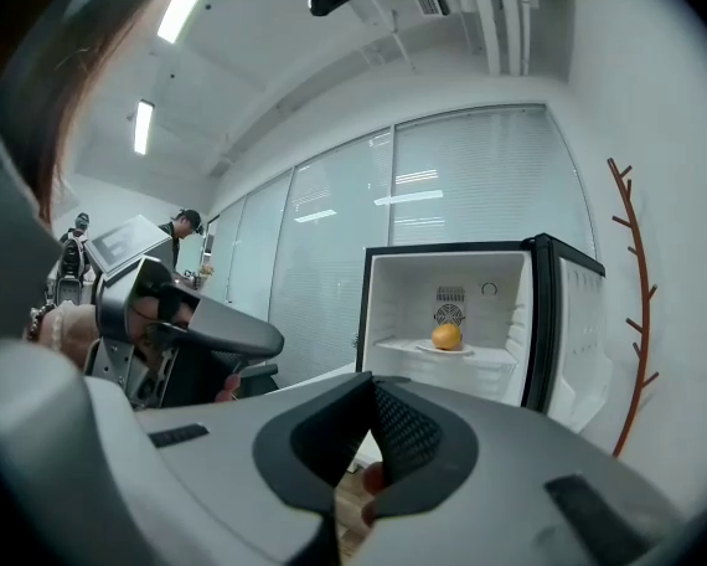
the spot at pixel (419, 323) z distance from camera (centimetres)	58.0
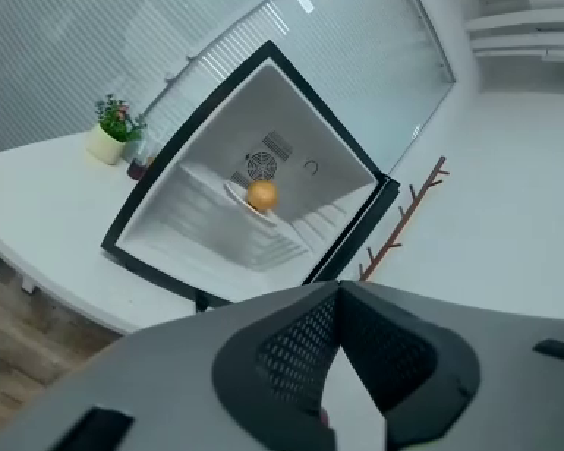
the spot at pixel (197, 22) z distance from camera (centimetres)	57.1
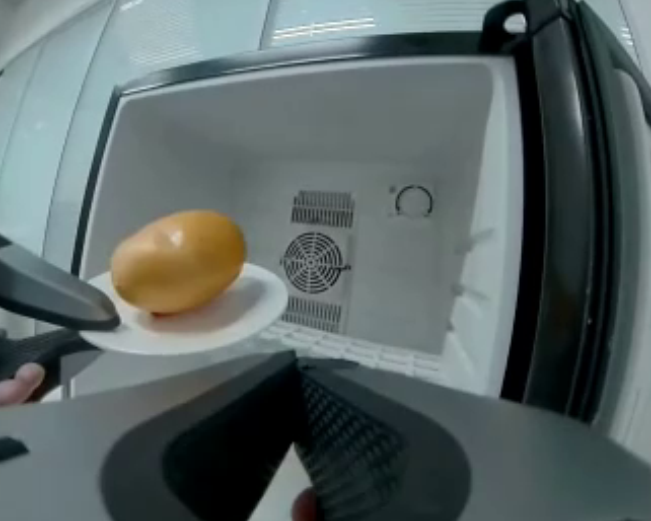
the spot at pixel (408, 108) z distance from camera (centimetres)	21.9
